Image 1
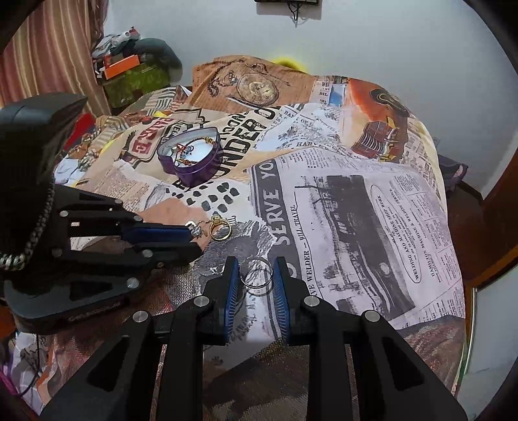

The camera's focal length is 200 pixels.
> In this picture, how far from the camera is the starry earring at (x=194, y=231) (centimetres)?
Approximately 16.8 cm.
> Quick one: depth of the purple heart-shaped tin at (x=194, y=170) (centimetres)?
Approximately 24.4 cm.
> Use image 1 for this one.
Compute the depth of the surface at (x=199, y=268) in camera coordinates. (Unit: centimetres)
Approximately 14.4 cm.
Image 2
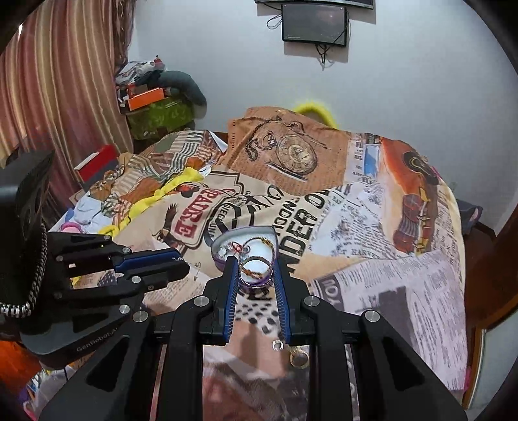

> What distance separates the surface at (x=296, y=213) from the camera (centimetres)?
Approximately 35.1 cm.
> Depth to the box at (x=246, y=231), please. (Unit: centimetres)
Approximately 30.6 cm.
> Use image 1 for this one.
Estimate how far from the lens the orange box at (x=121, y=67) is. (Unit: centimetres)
Approximately 91.3 cm.
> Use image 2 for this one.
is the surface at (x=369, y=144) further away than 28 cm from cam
Yes.
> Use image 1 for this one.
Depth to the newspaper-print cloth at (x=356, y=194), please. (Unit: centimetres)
Approximately 20.9 cm.
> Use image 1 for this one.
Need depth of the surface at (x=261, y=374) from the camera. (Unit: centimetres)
Approximately 8.4 cm.
